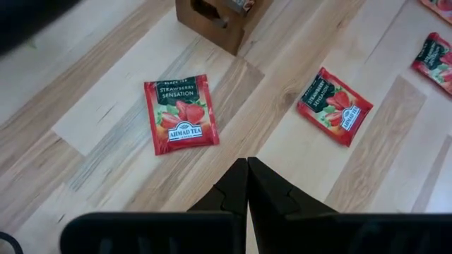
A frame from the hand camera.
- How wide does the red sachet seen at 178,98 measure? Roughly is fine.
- 63 mm
